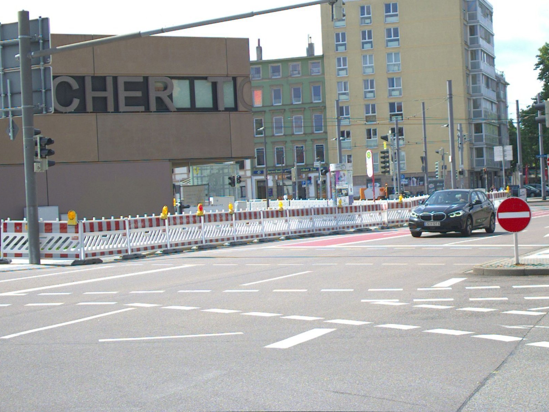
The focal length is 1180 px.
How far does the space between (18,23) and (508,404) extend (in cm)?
2379

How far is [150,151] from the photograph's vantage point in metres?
44.1

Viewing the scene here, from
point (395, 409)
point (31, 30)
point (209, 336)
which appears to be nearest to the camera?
point (395, 409)

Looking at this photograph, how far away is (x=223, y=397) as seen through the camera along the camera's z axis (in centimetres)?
854

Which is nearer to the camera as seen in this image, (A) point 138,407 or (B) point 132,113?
(A) point 138,407

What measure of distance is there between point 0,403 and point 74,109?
115 ft

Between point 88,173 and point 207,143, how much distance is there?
16.1 feet

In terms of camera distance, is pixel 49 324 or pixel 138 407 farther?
pixel 49 324

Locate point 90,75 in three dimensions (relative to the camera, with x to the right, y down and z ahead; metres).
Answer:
(-6.76, -4.76, 43.20)

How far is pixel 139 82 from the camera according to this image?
145ft

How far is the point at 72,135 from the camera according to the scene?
42.8 meters

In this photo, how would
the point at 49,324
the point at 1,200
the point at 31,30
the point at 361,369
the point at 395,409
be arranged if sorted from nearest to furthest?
1. the point at 395,409
2. the point at 361,369
3. the point at 49,324
4. the point at 31,30
5. the point at 1,200

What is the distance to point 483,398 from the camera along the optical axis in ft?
27.5

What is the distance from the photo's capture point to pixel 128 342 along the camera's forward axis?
11.9 meters

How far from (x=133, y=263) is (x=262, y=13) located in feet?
20.7

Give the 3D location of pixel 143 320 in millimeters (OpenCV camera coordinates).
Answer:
(-1517, 1325, 13697)

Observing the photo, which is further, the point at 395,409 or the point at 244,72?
the point at 244,72

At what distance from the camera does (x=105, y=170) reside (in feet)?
142

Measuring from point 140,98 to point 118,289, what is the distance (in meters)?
26.7

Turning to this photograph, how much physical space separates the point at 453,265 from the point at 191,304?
7.93m

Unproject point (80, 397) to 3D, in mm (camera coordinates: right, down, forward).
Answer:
(-1436, 1406, 8733)

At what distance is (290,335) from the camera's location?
1210 centimetres

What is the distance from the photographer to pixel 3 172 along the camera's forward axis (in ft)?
136
